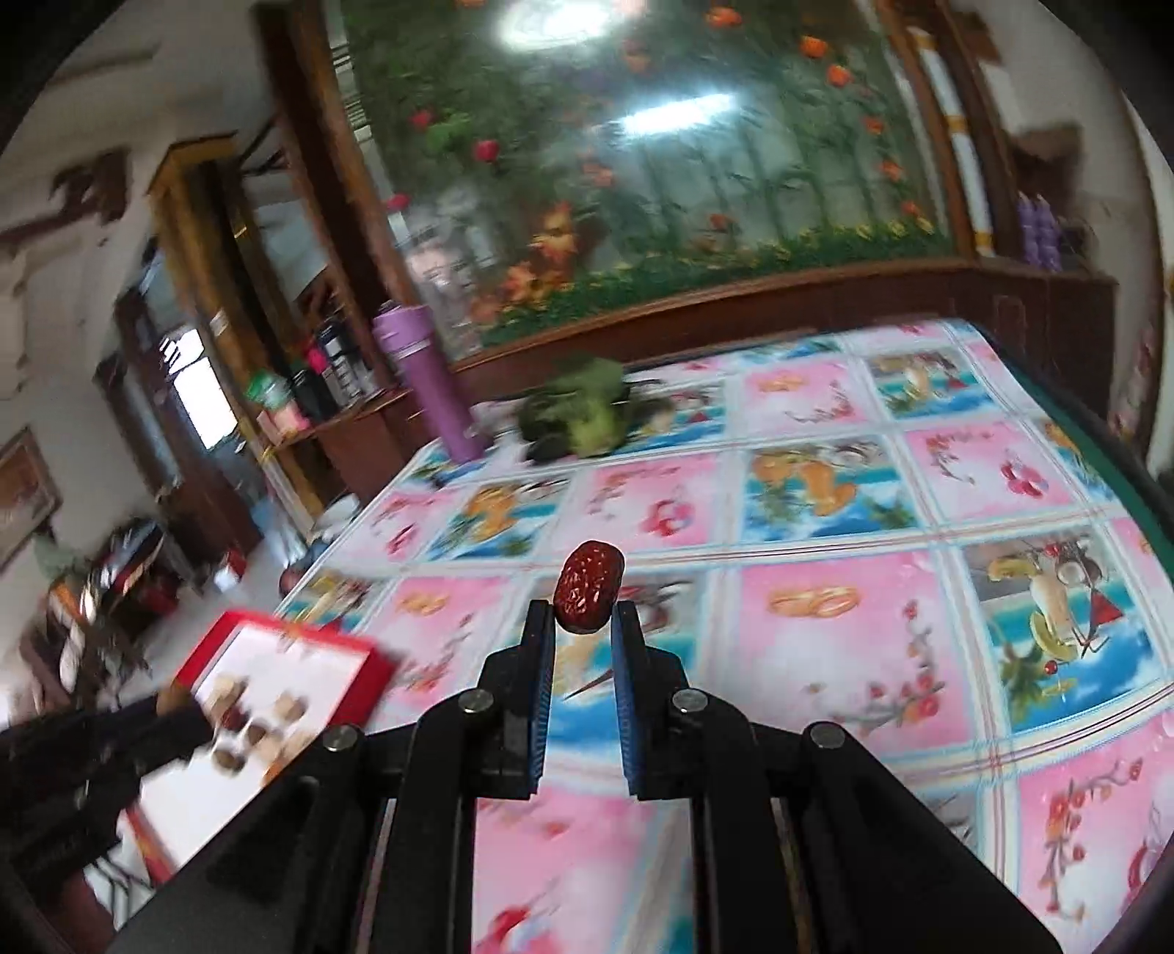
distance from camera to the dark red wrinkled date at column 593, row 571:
0.12 meters
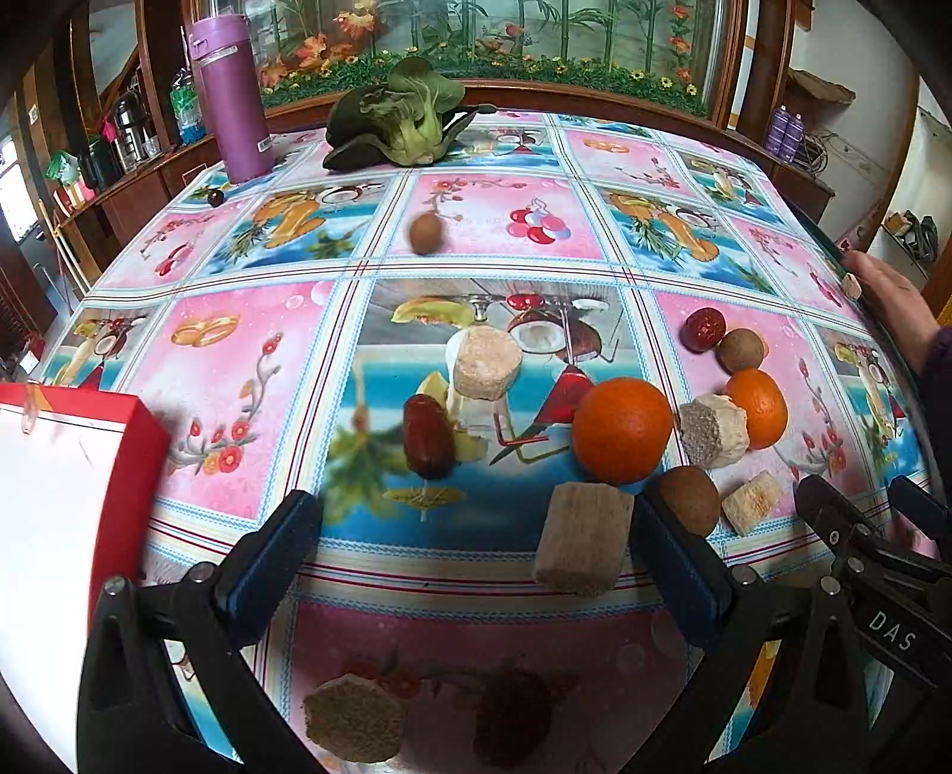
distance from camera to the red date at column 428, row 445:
0.11 meters
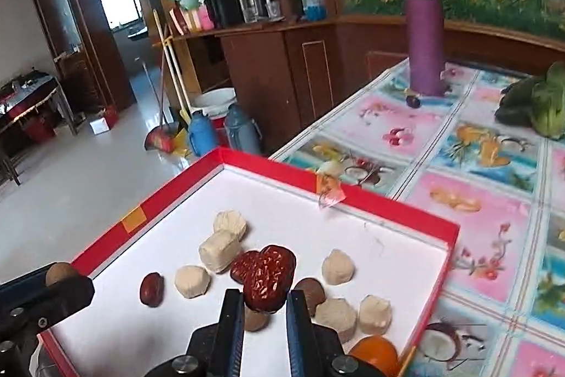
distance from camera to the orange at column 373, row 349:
0.17 meters
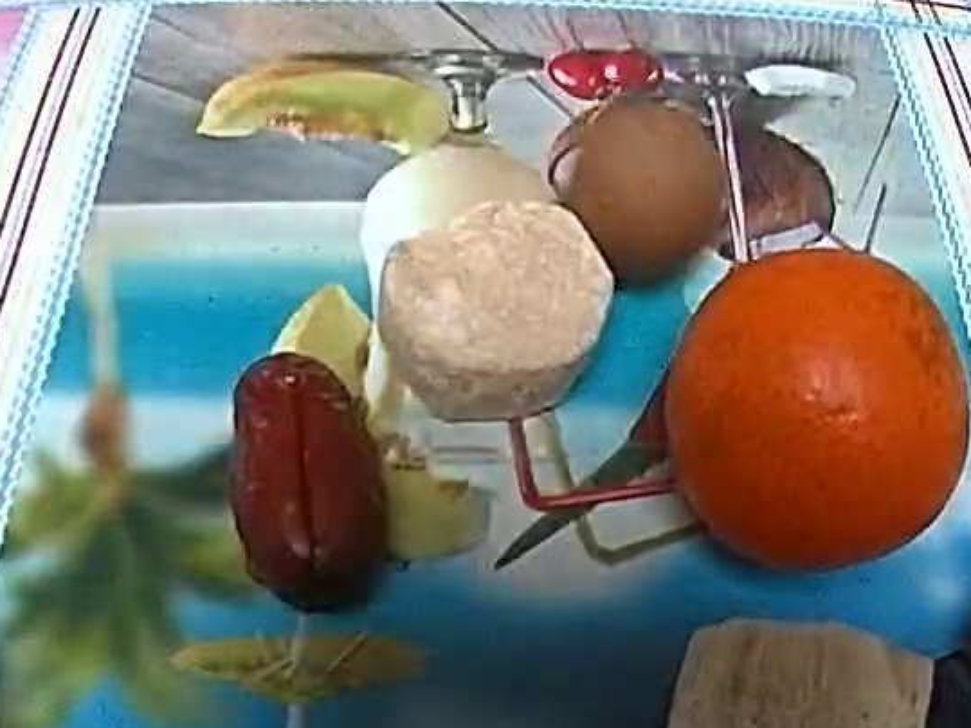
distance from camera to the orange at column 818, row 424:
0.10 meters
